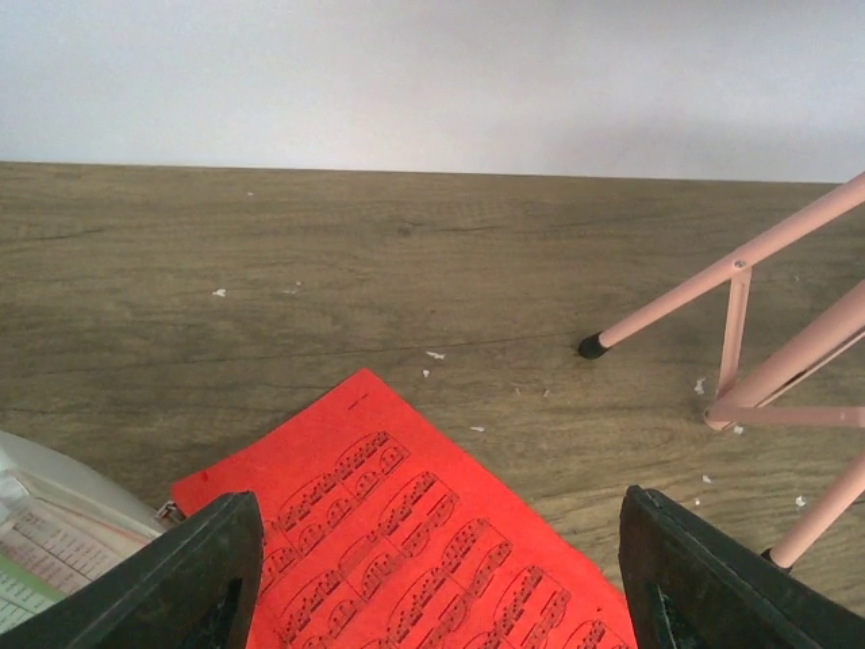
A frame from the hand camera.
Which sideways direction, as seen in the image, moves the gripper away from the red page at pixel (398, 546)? right
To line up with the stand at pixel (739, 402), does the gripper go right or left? right
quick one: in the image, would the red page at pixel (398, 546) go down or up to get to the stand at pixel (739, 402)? up
